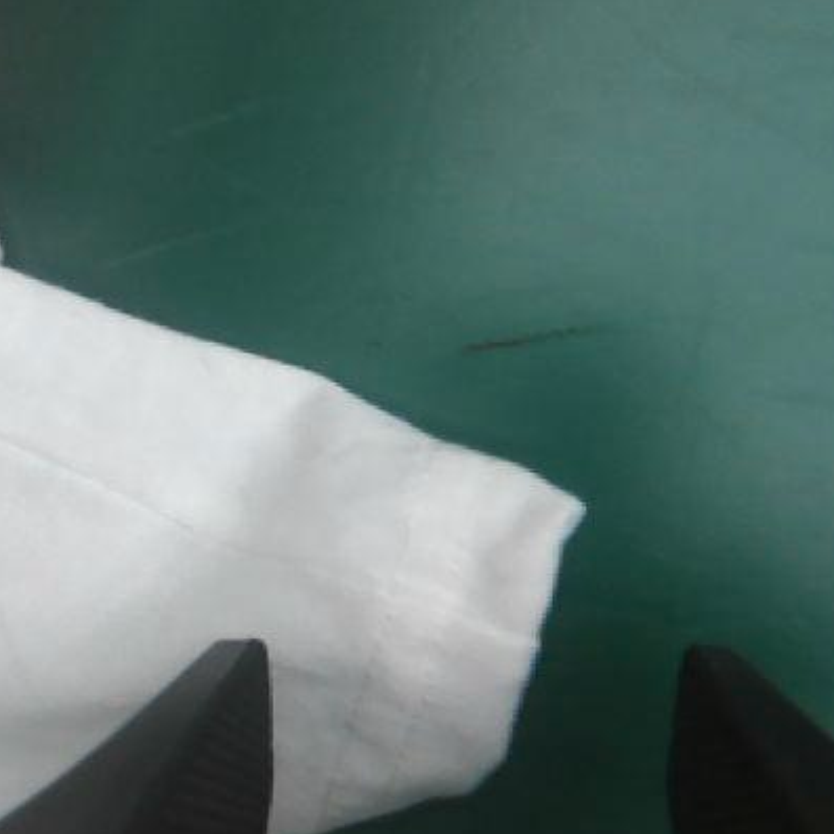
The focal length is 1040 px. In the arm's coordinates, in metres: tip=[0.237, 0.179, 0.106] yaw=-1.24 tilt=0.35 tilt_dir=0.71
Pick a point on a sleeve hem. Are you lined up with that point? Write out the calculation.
Sleeve hem: pixel (463, 599)
Spot straight below the gripper: (483, 686)
Gap right in the picture ≈ -0.002 m
Gap up in the picture ≈ 0.011 m
Picture right, in the arm's axes = (cos(yaw), sin(yaw)) = (cos(-1.24), sin(-1.24)) = (0.325, -0.946)
Picture up, in the arm's axes = (-sin(yaw), cos(yaw)) = (0.946, 0.325)
Move = gap right × picture right + gap up × picture up = -0.002 × (0.325, -0.946) + 0.011 × (0.946, 0.325) = (0.010, 0.005) m
Target = tip + move = (0.237, 0.179) + (0.010, 0.005) = (0.247, 0.184) m
Distance to move = √(0.010² + 0.005²) = 0.011 m
Lined up (within 0.02 m)? 0.011 < 0.02, so yes
